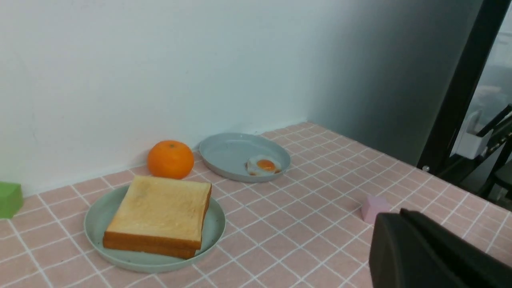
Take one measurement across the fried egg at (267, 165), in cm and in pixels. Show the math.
Real size ≈ 7.4 cm
Edges: (245, 165), (280, 165)
Size in the image = 280 − 245 = 35 px
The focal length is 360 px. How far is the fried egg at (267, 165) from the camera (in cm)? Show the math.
Depth = focal length × real size ÷ size in the image = 360 × 7.4 ÷ 35 = 76.1 cm
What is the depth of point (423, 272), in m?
0.085
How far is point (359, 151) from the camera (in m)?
0.972
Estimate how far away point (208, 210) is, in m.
0.581
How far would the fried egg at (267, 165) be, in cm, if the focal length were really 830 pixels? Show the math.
Depth = focal length × real size ÷ size in the image = 830 × 7.4 ÷ 35 = 175.5 cm
